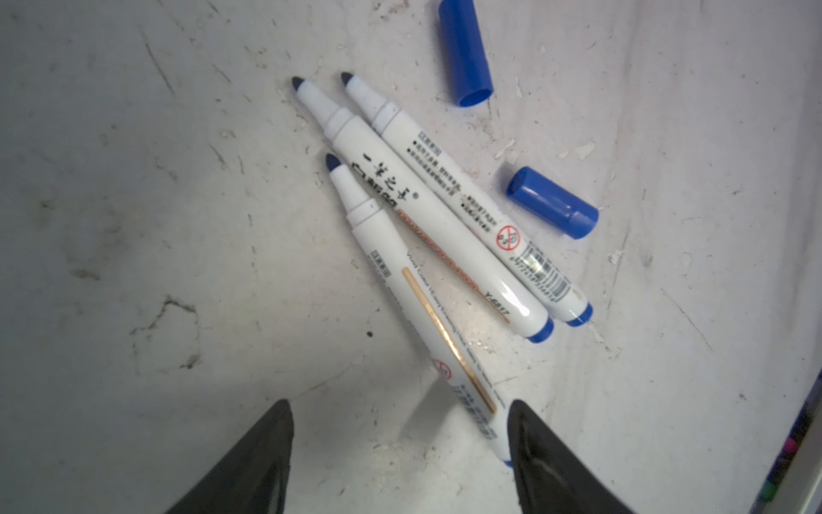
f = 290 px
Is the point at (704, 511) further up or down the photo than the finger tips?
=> down
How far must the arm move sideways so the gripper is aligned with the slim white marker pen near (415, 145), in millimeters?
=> right 5
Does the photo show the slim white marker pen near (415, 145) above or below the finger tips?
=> above
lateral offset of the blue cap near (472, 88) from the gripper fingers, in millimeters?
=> right 27
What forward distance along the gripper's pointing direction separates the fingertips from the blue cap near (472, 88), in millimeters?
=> 58
